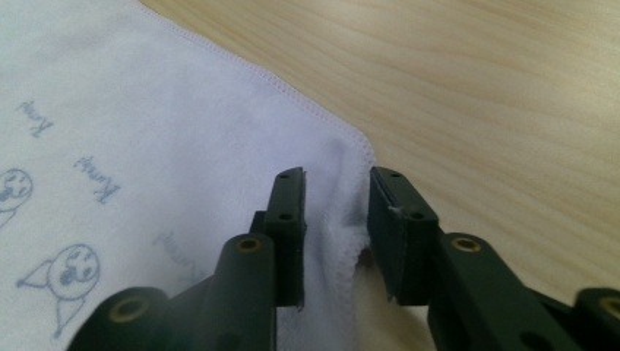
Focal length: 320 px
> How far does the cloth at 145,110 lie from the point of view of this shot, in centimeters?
14.9 centimeters
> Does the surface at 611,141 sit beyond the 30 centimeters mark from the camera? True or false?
False
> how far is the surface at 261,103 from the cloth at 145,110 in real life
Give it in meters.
0.058 meters
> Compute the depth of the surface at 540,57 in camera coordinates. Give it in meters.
0.143 meters
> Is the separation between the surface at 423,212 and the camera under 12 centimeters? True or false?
True
